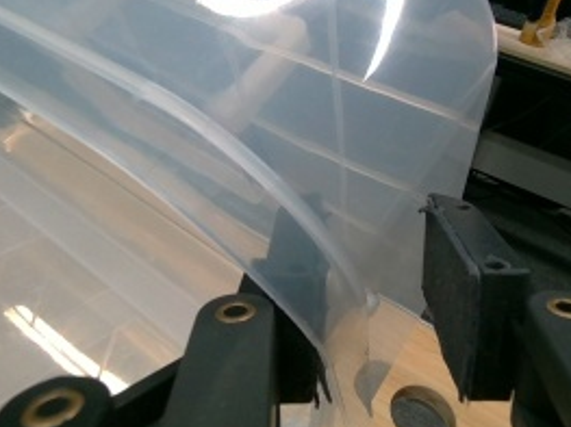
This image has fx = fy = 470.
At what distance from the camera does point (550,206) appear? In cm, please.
approximately 178.1 cm
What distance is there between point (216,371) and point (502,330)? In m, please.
approximately 0.046 m
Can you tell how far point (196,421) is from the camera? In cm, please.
approximately 5.5 cm
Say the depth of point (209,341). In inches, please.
approximately 2.7 in
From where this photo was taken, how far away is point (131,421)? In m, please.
approximately 0.066 m
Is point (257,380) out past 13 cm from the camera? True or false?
false
